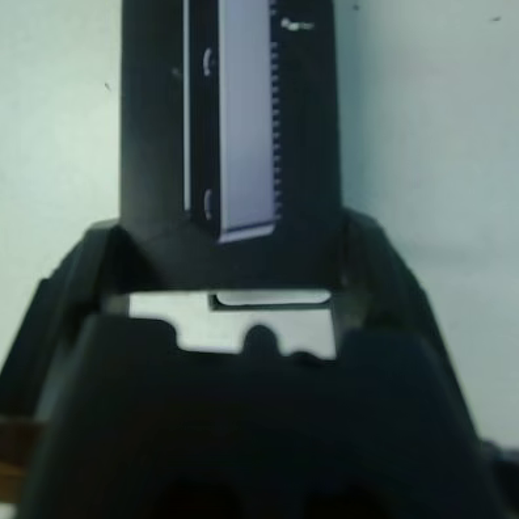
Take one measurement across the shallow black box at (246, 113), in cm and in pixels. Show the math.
Real size ≈ 5.7 cm
Opposite edges: (122, 113), (337, 113)
Size in the image = 337 - 122 = 215 px
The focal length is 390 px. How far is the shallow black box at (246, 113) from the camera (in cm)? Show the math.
Depth = focal length × real size / size in the image = 390 × 5.7 / 215 = 10.3 cm
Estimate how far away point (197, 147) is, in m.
0.101
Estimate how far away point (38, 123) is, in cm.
18.2
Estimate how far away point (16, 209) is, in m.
0.190
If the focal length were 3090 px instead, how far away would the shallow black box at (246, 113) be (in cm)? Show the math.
Depth = focal length × real size / size in the image = 3090 × 5.7 / 215 = 81.9 cm
